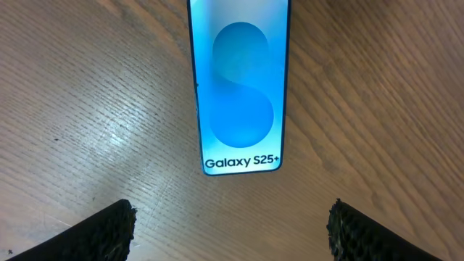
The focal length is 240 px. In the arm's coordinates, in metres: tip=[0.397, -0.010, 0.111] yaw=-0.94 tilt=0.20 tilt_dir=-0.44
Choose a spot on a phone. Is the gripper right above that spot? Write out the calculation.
Phone: pixel (239, 27)
Where the gripper would land: (209, 124)
Error right in the image ≈ 0.023 m
Error up in the image ≈ 0.076 m
Image right, in the arm's axes = (cos(yaw), sin(yaw)) = (cos(-0.94), sin(-0.94)) = (0.590, -0.808)
Image up, in the arm's axes = (-sin(yaw), cos(yaw)) = (0.808, 0.590)
Move = error right · image right + error up · image up = 0.023 · (0.590, -0.808) + 0.076 · (0.808, 0.590) = (0.075, 0.026) m
Target = tip + move = (0.397, -0.010) + (0.075, 0.026) = (0.472, 0.016) m
Distance to move = √(0.075² + 0.026²) = 0.079 m
Lined up (within 0.02 m)? 0.079 ≥ 0.02, so no
